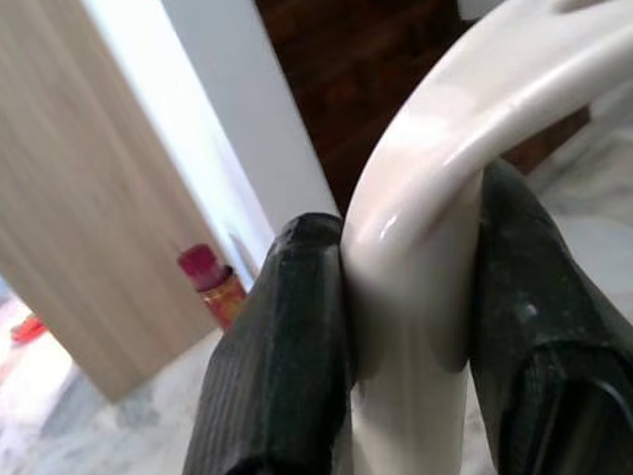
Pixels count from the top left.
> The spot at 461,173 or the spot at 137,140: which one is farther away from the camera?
the spot at 137,140
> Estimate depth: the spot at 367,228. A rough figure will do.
3 inches
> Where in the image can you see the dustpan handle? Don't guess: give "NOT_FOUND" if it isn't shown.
438,204
